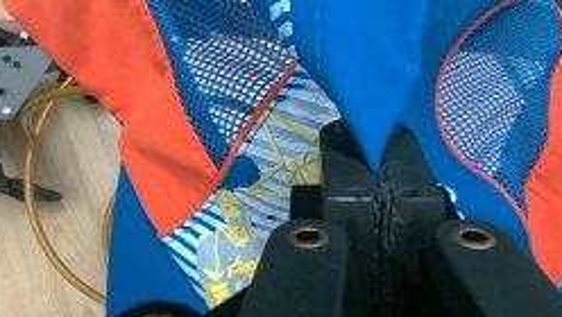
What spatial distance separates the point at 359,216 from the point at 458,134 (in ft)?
0.215

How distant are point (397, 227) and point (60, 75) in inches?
16.63

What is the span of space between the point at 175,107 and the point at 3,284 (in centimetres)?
33.7

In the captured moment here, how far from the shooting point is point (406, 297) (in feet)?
0.270

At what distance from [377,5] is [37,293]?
38.9 centimetres

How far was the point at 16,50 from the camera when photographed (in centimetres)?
33.9

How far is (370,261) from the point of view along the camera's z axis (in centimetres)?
8.2

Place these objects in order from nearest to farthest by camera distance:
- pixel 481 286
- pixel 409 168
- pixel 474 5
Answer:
pixel 481 286, pixel 409 168, pixel 474 5

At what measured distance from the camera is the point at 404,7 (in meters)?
0.107

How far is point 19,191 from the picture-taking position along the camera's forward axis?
0.396 m

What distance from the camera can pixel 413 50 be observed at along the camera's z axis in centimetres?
10.3

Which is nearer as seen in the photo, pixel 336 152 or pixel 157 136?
pixel 336 152

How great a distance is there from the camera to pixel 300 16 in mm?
99

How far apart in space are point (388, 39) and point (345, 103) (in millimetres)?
20

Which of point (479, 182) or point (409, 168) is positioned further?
point (479, 182)

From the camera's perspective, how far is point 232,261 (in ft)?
0.444

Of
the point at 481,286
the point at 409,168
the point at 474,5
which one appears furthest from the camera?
the point at 474,5

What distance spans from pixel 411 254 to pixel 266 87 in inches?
2.68

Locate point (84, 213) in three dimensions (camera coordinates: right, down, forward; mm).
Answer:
(-161, 45, 427)

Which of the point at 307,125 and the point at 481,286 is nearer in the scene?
the point at 481,286

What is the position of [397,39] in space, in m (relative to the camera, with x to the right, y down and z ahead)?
(0.025, -0.026, 0.104)

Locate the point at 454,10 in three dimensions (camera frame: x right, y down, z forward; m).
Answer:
(0.045, -0.038, 0.122)

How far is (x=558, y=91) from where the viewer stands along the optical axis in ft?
0.441
